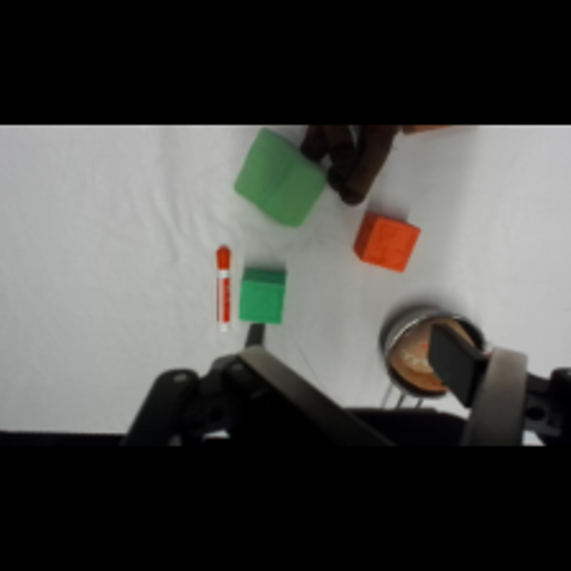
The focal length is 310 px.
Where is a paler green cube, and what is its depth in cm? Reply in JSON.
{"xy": [276, 177], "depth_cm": 34.6}
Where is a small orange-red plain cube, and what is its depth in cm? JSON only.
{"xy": [386, 243], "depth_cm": 36.5}
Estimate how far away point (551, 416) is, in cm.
9.8
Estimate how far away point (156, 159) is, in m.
0.38
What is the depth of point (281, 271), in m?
0.43
